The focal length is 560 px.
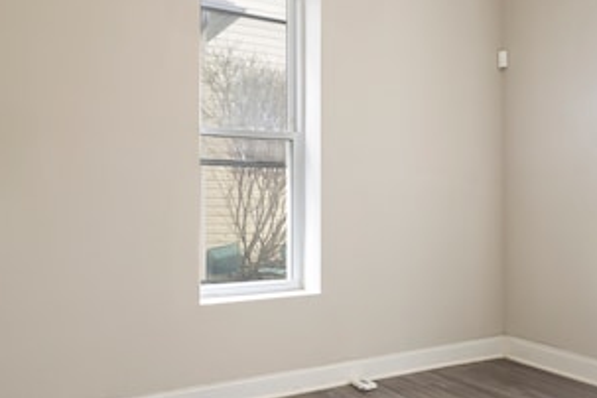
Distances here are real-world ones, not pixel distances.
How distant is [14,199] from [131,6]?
3.55ft

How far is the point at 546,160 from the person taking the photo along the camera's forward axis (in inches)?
147

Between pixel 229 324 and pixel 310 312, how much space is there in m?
0.51

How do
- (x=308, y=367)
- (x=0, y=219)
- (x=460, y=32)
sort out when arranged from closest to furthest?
(x=0, y=219) → (x=308, y=367) → (x=460, y=32)

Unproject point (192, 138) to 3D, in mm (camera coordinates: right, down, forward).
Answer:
(-552, -308, 2937)

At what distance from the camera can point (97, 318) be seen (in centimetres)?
268

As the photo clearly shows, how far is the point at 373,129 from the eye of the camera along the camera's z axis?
351 cm

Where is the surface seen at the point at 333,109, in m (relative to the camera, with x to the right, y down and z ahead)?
(0.22, -0.53, 3.37)

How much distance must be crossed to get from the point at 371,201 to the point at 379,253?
330mm

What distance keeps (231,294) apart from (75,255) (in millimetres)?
912

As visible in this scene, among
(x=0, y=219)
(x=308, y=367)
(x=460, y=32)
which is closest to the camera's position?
(x=0, y=219)

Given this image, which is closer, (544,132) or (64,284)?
(64,284)

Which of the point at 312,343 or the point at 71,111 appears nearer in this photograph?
the point at 71,111

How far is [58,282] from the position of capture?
2600 mm

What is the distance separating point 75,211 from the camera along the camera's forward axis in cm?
264

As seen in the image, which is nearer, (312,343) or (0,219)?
(0,219)

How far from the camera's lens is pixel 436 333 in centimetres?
372

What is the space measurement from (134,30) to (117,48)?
0.13 m

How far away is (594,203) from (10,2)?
3.36 meters

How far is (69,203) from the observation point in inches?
104

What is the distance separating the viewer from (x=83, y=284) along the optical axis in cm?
265

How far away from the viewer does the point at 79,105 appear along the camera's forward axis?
105 inches

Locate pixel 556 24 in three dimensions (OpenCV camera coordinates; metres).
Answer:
(1.69, -1.13, 3.67)
